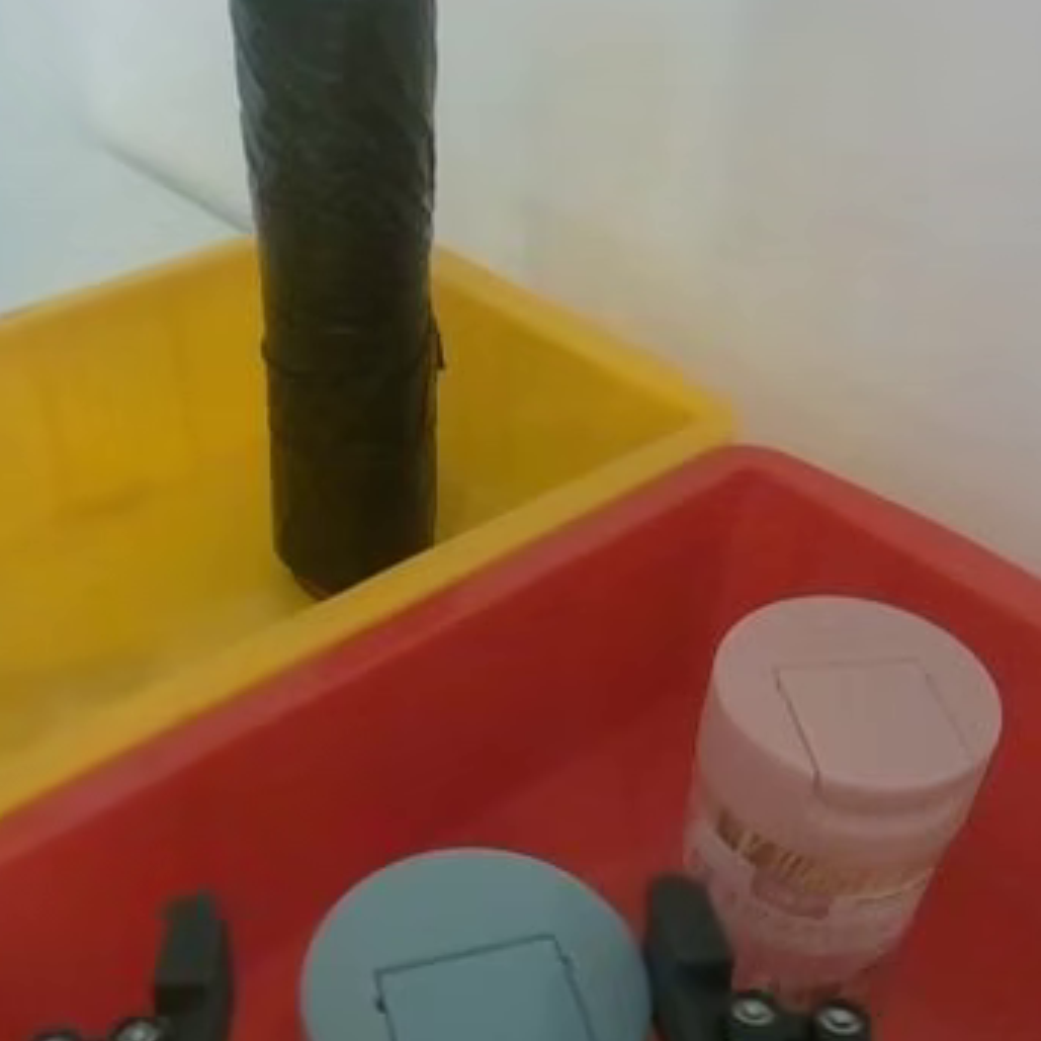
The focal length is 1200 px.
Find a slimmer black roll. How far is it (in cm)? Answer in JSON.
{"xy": [335, 22], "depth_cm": 23.2}
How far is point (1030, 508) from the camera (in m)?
0.29
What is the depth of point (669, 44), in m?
0.32
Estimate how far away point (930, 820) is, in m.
0.20
